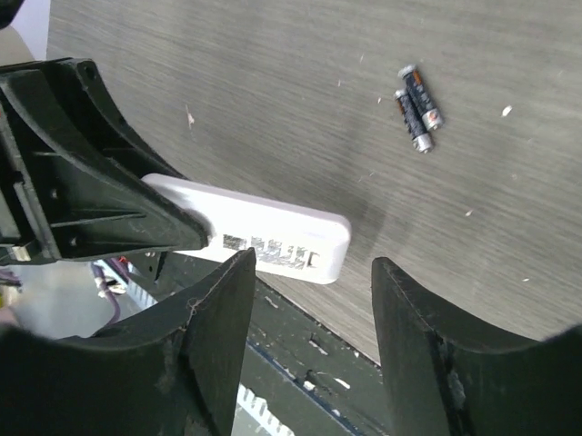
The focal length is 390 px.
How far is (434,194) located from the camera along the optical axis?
0.801 feet

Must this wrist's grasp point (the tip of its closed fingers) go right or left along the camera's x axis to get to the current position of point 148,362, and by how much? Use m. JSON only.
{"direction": "left", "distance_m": 0.028}

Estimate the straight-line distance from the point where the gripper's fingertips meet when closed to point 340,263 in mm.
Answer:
98

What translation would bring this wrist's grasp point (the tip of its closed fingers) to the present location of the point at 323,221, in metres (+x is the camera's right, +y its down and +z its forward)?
(0.011, -0.015, 0.083)

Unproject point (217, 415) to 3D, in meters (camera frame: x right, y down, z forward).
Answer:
(-0.018, 0.048, 0.097)

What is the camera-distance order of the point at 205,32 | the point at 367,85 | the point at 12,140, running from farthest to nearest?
the point at 205,32
the point at 367,85
the point at 12,140

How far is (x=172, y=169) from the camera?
9.87 inches

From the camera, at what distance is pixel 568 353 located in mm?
36

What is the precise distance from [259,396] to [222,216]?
0.672 ft

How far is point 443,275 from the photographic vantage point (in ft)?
0.805

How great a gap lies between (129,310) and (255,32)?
34.6 cm

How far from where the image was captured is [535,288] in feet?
0.697

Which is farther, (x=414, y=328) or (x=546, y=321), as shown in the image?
(x=546, y=321)

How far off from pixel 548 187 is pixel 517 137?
0.106ft

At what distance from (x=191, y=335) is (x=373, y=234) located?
21.1 cm

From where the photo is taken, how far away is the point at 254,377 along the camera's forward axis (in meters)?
0.359

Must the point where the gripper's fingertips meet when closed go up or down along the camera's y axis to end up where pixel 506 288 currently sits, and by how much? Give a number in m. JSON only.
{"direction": "down", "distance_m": 0.024}

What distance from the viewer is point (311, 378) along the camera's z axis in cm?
32.1

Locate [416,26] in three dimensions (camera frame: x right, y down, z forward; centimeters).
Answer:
(7.9, -12.0, 24.0)

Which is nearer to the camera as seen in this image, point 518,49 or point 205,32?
point 518,49

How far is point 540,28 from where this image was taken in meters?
0.199

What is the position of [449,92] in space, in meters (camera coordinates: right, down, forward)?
(0.096, -0.076, 0.232)

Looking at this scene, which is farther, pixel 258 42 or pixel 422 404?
pixel 258 42

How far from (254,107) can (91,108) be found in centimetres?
13.0

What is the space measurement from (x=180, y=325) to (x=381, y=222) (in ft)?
0.678

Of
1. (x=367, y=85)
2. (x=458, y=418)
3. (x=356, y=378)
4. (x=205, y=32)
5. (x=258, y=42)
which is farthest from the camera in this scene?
(x=205, y=32)

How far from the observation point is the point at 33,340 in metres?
0.041
